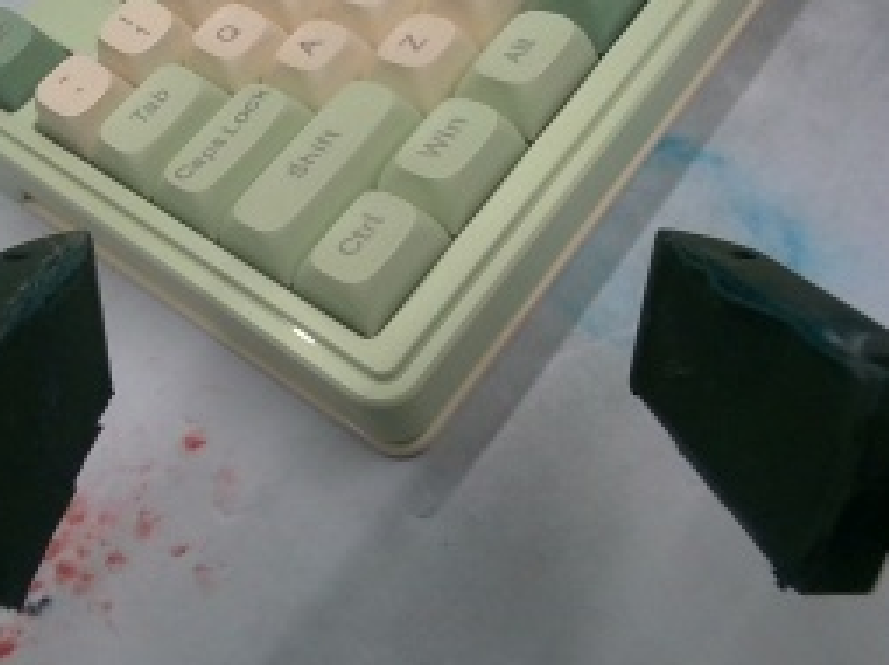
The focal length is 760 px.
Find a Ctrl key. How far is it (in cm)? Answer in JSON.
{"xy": [372, 260], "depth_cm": 12.3}
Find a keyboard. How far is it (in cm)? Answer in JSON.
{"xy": [341, 103], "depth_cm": 14.1}
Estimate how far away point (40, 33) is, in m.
0.169
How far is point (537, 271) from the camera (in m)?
0.135
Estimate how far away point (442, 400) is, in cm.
13.0
